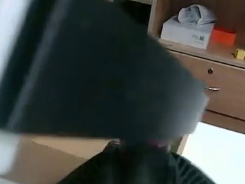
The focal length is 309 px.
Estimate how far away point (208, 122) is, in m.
1.387
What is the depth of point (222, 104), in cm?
132.5
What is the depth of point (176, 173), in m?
0.115
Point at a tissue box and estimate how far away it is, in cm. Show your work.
Pixel: (191, 29)
Edges: (163, 26), (210, 36)
Size in pixels = sqrt((210 - 163)**2 + (36 - 26)**2) = 48 px
True size ~ 20.9 cm
Depth = focal length * true size / size in pixels = 309 * 20.9 / 48 = 134.5 cm
